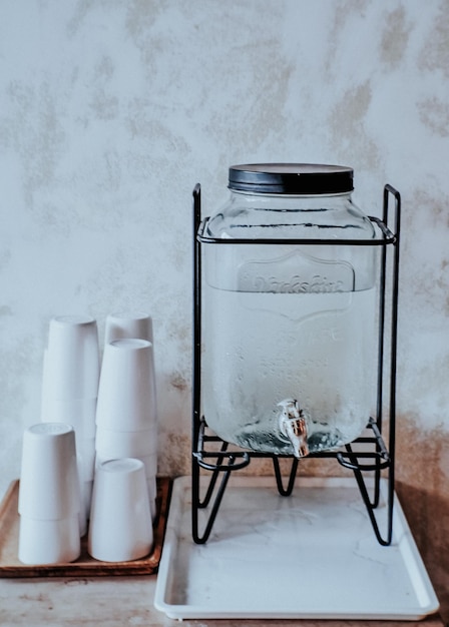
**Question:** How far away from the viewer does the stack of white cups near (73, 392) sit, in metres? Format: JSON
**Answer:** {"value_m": 1.186}

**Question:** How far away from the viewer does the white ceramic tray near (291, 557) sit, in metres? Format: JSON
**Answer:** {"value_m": 1.158}

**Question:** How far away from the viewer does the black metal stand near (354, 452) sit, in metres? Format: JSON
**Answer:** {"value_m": 1.274}

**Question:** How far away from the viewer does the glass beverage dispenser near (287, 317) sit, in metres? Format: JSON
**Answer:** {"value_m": 1.131}

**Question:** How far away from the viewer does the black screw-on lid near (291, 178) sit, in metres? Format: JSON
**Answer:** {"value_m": 1.085}

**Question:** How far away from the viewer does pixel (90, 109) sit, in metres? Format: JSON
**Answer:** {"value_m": 1.246}

